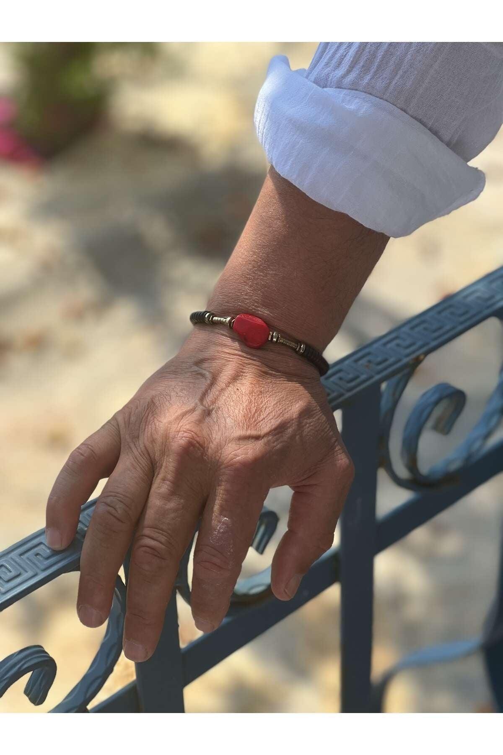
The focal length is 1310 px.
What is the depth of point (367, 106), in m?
0.658
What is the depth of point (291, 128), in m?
0.667
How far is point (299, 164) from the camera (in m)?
0.659
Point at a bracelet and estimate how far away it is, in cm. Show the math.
Location: (261, 335)
Edges: (193, 313), (327, 362)
Span in the image = √((327 − 193)² + (362 − 313)²) = 143 px
True span ≈ 7.4 cm
Depth = focal length × true span / span in the image = 1310 × 7.4 / 143 = 67.8 cm
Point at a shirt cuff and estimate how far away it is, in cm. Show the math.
Location: (359, 152)
Edges: (257, 100), (461, 204)
Span in the image = √((461 − 257)² + (204 − 100)²) = 229 px
True span ≈ 11.6 cm
Depth = focal length × true span / span in the image = 1310 × 11.6 / 229 = 66.4 cm
